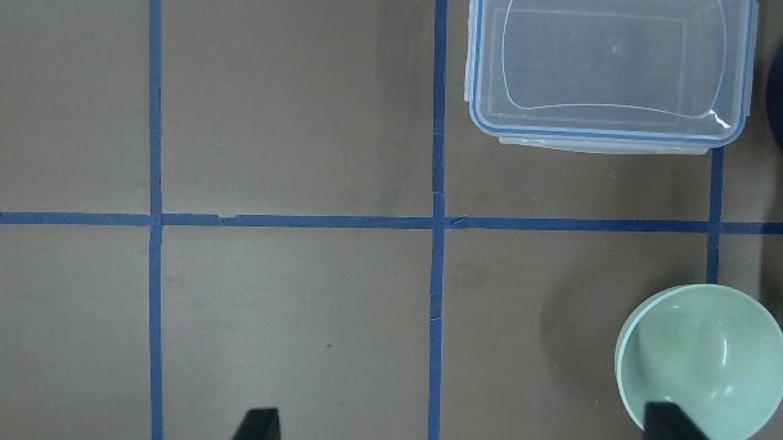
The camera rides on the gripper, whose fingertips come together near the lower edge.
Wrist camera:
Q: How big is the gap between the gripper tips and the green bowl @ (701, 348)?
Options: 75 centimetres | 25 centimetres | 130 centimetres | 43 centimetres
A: 43 centimetres
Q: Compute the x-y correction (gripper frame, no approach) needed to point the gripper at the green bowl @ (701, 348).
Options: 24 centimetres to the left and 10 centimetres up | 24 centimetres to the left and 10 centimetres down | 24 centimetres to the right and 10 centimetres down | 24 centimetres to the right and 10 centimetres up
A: 24 centimetres to the right and 10 centimetres down
